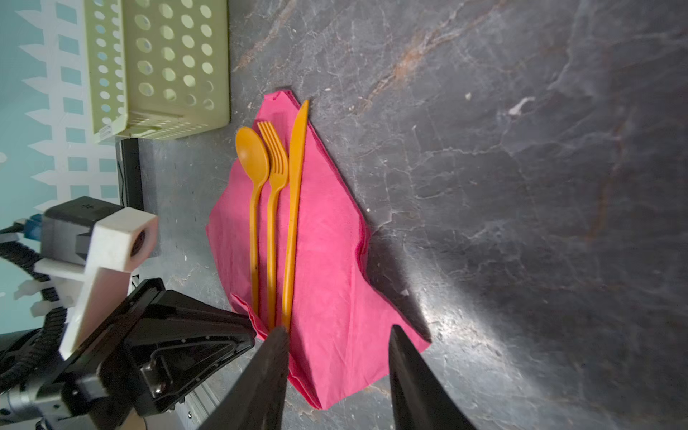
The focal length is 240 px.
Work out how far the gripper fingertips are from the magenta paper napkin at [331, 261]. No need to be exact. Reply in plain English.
About 6 cm.
